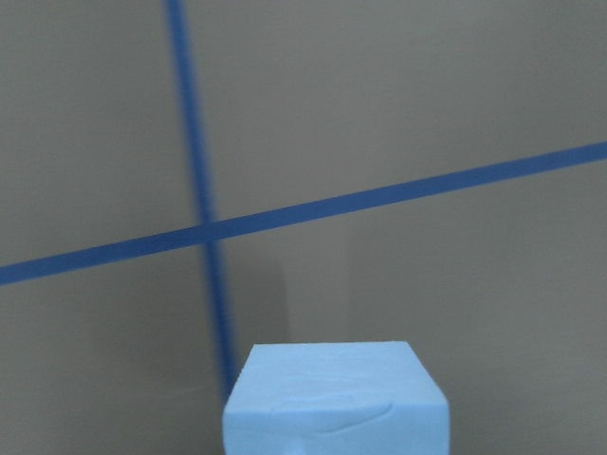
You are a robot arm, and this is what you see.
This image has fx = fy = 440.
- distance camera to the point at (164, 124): 23.8 cm
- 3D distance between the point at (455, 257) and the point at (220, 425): 15.8 cm
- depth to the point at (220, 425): 23.7 cm
